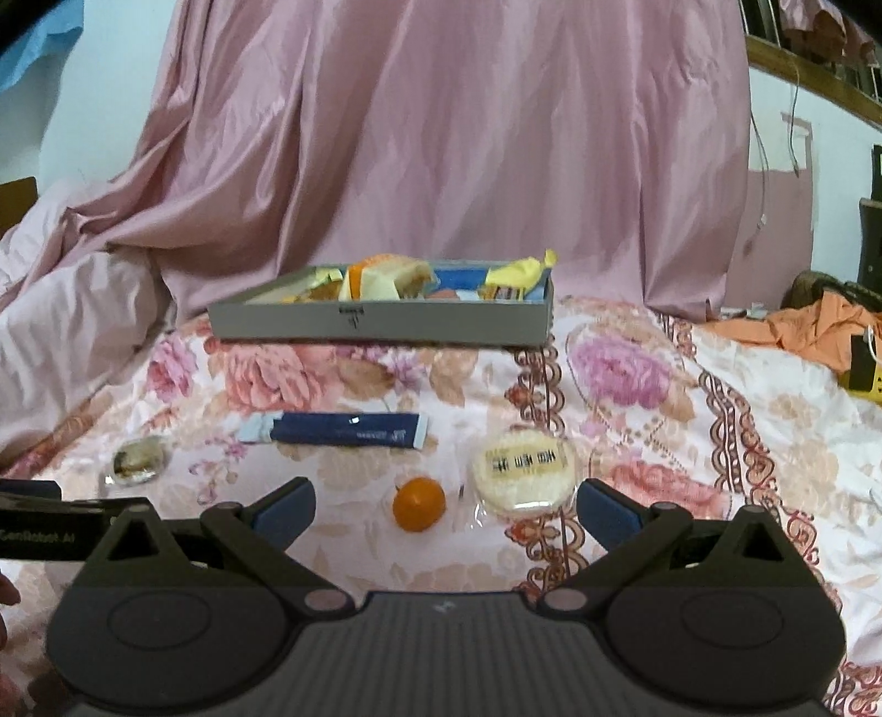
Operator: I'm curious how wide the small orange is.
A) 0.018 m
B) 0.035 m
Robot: B) 0.035 m
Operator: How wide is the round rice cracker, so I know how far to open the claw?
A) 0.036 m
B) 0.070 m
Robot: B) 0.070 m
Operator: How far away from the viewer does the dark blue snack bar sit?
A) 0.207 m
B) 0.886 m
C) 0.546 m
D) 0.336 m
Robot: D) 0.336 m
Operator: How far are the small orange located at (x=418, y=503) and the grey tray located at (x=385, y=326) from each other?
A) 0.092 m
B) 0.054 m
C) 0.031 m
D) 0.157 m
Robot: D) 0.157 m
